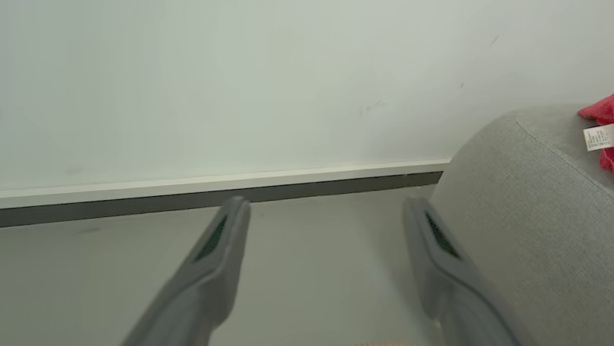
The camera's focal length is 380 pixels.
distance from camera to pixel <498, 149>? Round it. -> around 50 centimeters
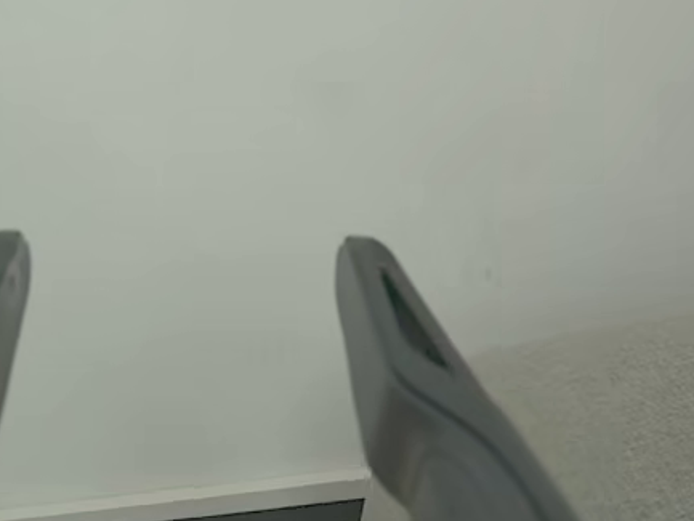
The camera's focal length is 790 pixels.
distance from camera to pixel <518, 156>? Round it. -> around 66 centimeters
